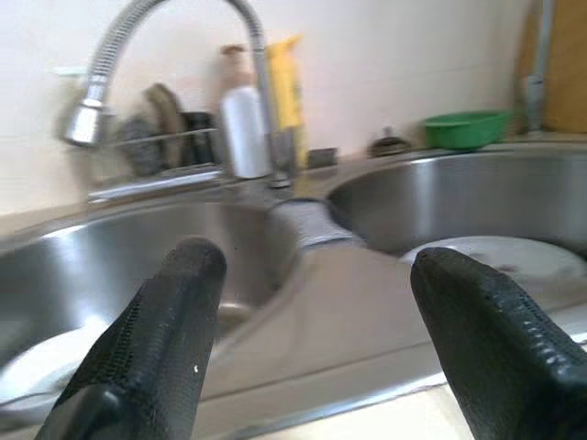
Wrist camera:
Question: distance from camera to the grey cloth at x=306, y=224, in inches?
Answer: Approximately 14.3 in.

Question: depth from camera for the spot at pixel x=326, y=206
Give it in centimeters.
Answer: Around 43.1 cm.

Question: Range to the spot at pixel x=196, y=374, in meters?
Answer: 0.076 m.

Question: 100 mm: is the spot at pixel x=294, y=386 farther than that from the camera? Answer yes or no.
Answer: Yes.

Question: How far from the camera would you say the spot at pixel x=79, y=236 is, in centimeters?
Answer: I'd estimate 47.7 cm.

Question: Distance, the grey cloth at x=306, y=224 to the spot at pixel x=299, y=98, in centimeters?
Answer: Straight line: 28.5 cm.

